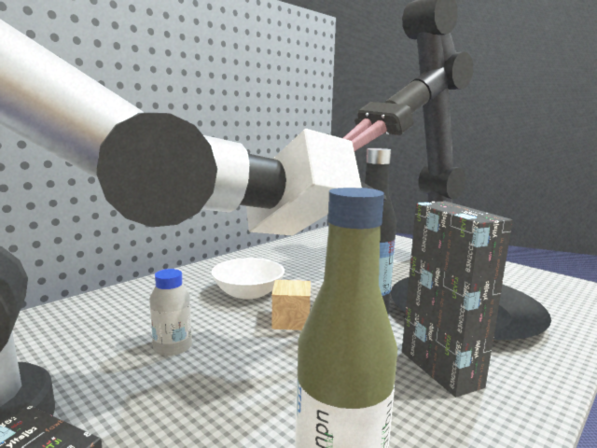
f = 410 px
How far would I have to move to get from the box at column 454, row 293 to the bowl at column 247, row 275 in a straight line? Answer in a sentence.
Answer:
I get 0.37 m.
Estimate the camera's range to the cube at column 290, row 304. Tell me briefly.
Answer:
0.53 m from the camera.
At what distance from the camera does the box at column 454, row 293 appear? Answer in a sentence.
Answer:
The depth is 0.40 m.
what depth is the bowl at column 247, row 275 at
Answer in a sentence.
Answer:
Its depth is about 0.68 m.
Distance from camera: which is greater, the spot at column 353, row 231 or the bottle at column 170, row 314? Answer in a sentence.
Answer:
My answer is the bottle at column 170, row 314.
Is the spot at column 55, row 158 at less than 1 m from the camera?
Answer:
Yes.
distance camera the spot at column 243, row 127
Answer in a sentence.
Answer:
I'd estimate 0.87 m.
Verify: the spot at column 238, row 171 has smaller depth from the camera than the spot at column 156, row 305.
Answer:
Yes.
